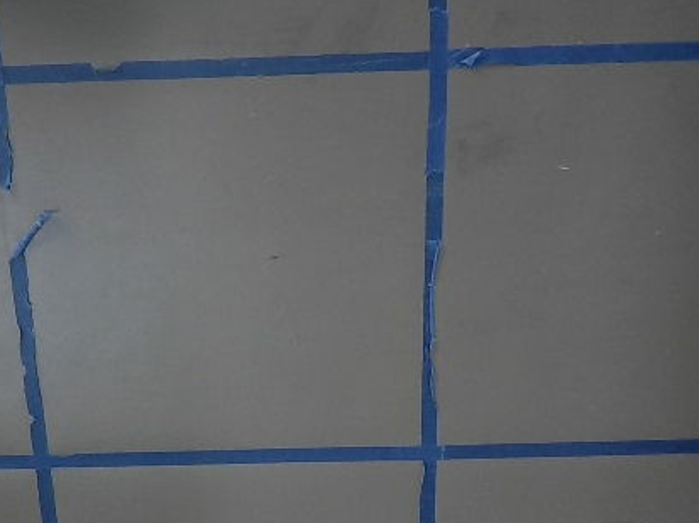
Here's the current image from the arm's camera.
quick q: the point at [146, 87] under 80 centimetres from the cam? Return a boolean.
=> True
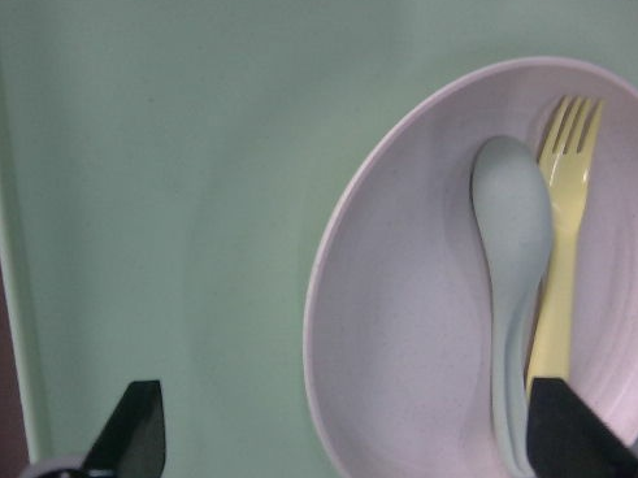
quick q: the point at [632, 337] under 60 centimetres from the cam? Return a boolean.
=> True
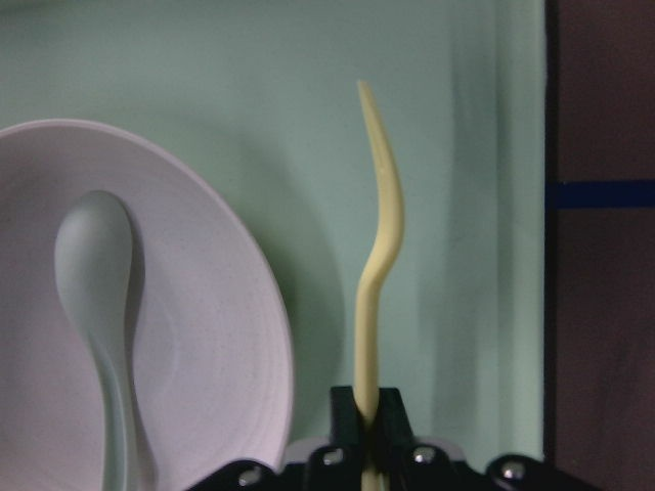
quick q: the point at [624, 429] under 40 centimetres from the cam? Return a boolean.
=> True
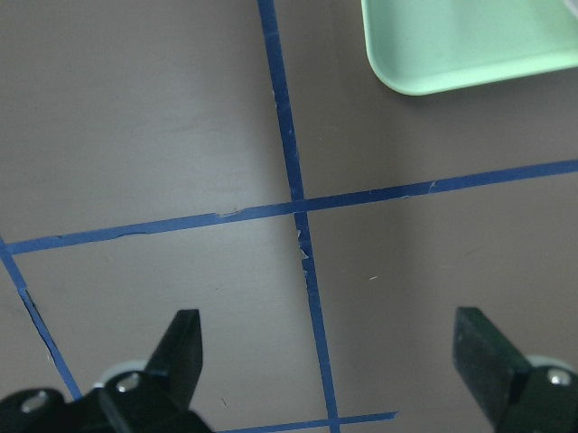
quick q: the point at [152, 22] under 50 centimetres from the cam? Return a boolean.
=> True
